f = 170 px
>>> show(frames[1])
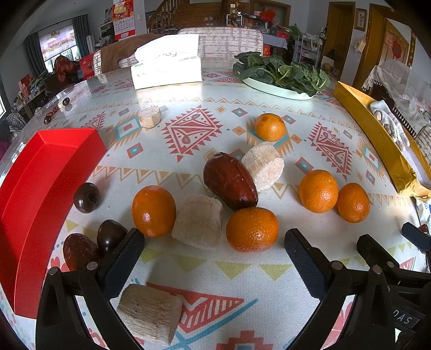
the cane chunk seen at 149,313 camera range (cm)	5.8
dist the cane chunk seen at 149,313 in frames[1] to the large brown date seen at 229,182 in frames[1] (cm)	9.2
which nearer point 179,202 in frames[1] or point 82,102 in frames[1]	point 179,202 in frames[1]
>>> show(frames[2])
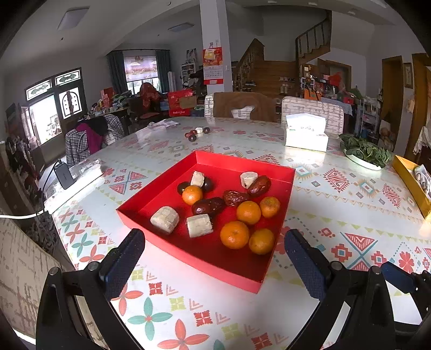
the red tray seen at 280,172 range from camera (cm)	30.0
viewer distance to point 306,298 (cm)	12.7
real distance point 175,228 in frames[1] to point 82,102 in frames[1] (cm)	42.5
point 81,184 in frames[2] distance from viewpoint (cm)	34.1
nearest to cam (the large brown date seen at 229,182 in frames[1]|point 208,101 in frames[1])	large brown date seen at 229,182 in frames[1]
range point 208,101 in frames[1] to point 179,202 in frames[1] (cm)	16.6
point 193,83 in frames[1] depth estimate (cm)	27.2
